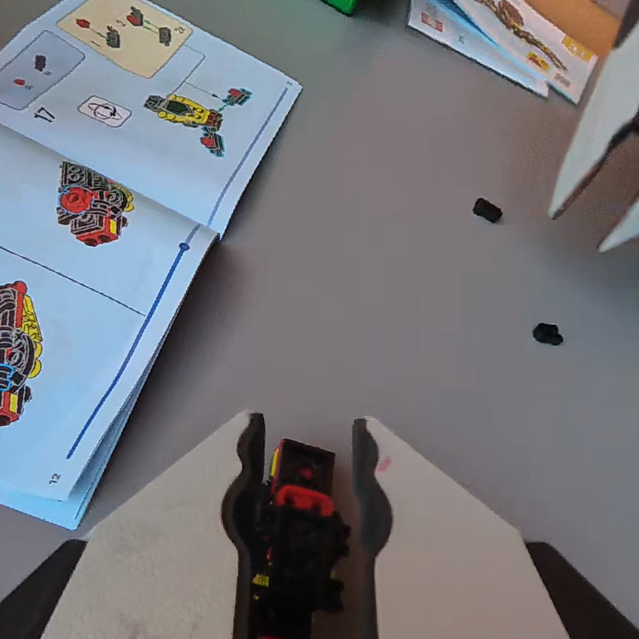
please estimate depth for the spot at pixel [603, 19]
A rough figure will do.
=> 54 centimetres.
Need depth of the spot at pixel [251, 422] from the camera. A rough figure will do.
=> 13 centimetres.
Is the spot at pixel [386, 407] or is the spot at pixel [258, 508] the farther one from the camera?
=> The spot at pixel [386, 407].
What is the range offset of the spot at pixel [556, 126] behind the spot at pixel [146, 263]? A rough figure will do.
=> 24 centimetres.
Tell me the distance between the camera and the spot at pixel [566, 373]. A rough figure will do.
=> 28 centimetres.
Find the real distance, not the image one, between the spot at pixel [258, 508] and the spot at pixel [146, 263]. A rough figure will do.
=> 9 centimetres.
